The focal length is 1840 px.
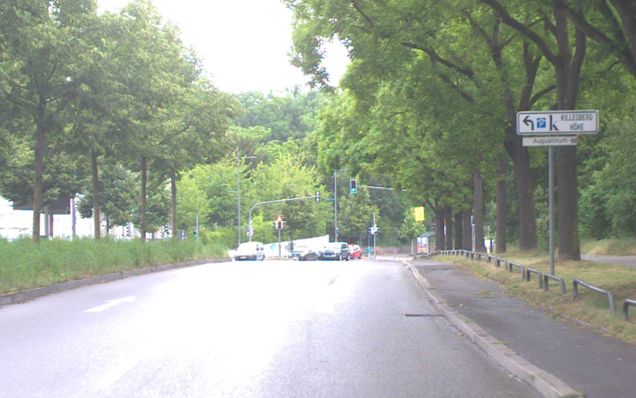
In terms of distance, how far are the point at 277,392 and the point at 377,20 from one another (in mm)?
32531

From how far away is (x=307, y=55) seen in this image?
149 feet

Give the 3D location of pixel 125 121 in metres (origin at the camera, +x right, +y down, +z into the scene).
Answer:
(-4.79, -1.91, 45.96)

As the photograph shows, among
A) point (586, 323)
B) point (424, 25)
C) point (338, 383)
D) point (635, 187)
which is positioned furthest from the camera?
point (635, 187)

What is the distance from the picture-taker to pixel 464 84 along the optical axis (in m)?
47.1

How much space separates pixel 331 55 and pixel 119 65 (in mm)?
9006

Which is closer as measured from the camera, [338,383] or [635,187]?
[338,383]

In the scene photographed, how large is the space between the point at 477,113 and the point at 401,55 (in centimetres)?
255

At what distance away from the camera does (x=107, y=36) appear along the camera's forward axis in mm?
38540

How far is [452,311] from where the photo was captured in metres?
26.1

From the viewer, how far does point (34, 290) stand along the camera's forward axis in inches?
1169

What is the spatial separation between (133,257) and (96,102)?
13.7ft

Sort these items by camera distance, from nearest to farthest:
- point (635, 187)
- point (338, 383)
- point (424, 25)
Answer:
1. point (338, 383)
2. point (424, 25)
3. point (635, 187)

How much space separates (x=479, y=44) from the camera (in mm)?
53478

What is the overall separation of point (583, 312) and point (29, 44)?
1235cm

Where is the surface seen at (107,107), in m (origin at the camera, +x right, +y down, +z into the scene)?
(-4.42, -1.90, 38.78)

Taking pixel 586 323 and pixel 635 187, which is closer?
pixel 586 323

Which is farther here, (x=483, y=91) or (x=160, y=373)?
(x=483, y=91)

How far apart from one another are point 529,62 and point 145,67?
50.1 ft

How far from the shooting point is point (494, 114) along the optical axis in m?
49.7

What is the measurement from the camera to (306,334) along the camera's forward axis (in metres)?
21.1

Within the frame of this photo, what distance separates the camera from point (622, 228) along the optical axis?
253ft

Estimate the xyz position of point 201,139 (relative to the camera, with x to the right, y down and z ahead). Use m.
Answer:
(-3.47, -1.78, 55.08)
